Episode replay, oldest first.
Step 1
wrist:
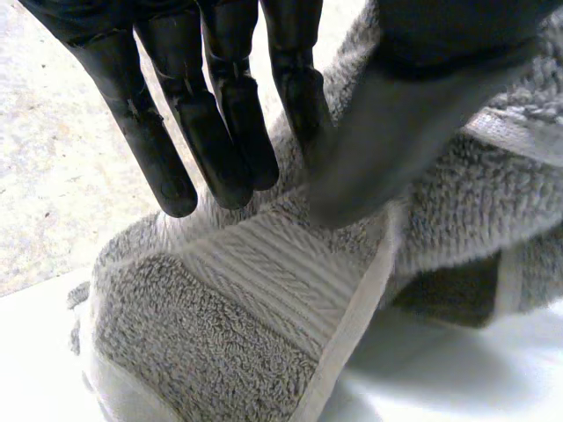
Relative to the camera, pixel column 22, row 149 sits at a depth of 51.9 centimeters.
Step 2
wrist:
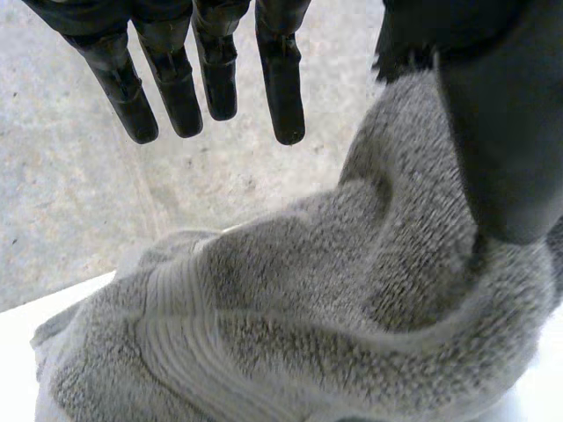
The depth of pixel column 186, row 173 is 67.4 centimeters.
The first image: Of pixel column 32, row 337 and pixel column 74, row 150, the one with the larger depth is pixel column 74, row 150.
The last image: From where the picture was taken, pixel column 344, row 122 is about 88.4 centimeters away.
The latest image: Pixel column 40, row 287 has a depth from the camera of 55.2 centimeters.
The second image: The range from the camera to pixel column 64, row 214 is 56.9 centimeters.
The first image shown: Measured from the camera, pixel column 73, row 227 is 55.7 centimeters away.
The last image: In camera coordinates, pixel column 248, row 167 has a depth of 74.4 centimeters.
